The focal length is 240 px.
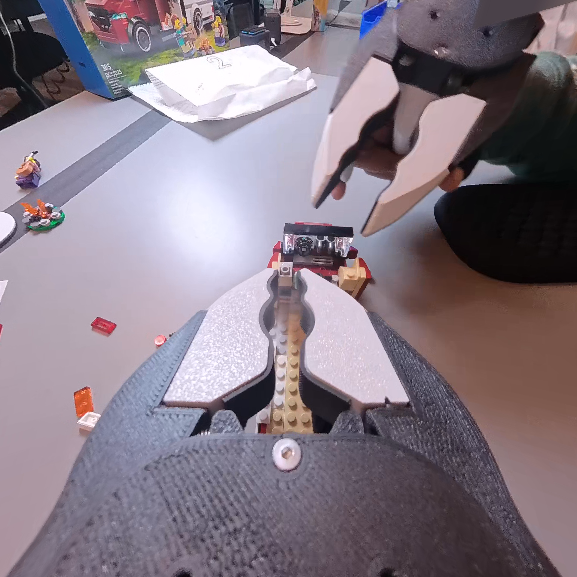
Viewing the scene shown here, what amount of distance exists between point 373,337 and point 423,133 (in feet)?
0.42

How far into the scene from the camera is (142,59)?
15.47 inches

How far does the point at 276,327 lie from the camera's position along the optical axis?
16.2cm

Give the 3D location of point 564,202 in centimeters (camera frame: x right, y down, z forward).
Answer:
(29.3, -9.2, 25.7)

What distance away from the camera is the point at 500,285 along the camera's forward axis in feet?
0.73

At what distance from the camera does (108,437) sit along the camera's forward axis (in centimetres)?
5.6

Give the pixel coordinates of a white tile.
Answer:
(89, 419)

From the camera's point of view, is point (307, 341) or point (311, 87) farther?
point (311, 87)

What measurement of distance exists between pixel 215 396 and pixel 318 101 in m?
0.51

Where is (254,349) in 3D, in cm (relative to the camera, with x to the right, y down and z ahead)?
(-1.1, 2.0, 7.9)

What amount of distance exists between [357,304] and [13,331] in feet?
0.82

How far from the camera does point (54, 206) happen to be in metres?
0.26

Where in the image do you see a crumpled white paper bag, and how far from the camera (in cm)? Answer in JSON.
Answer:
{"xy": [227, 84], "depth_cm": 35.9}

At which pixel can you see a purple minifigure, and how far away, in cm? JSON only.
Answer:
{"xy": [28, 170], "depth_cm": 26.1}

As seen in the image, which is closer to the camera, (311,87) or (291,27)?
(311,87)

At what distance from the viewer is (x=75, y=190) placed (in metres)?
0.27

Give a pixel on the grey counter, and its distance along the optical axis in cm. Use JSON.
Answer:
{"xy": [187, 218], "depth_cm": 25.5}

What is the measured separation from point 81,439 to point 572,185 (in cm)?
51.0

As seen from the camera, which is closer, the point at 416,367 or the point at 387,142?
the point at 416,367

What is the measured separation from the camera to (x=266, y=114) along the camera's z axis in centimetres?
38.9

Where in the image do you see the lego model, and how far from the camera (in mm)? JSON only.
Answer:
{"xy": [318, 253], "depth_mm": 154}

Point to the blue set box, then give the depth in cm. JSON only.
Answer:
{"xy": [140, 40], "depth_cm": 37.9}

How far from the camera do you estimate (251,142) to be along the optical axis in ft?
1.12
